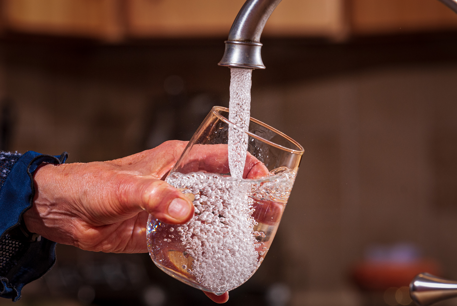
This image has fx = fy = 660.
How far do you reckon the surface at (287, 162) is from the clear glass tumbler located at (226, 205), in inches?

2.0 inches

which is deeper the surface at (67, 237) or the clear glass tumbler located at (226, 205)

The surface at (67, 237)

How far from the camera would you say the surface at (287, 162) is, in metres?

0.428 metres

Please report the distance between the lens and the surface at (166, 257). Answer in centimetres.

43.1 centimetres

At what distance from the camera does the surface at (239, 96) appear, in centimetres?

43.2 centimetres

